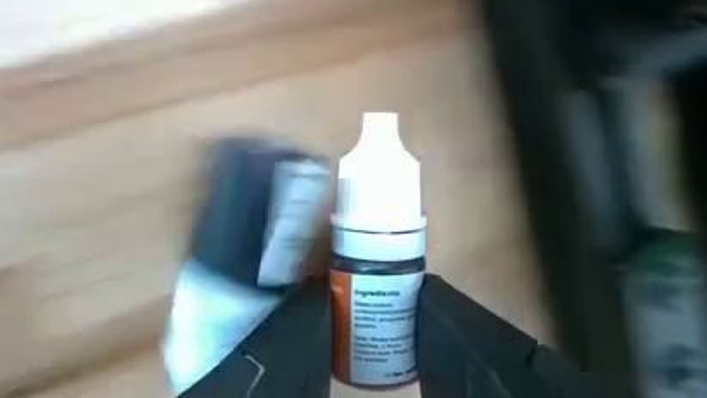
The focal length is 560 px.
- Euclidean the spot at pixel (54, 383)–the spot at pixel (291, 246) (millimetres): 46
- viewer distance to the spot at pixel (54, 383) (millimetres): 91
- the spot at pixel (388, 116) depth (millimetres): 102
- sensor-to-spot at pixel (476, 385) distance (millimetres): 76
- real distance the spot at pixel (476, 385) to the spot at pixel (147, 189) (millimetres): 61
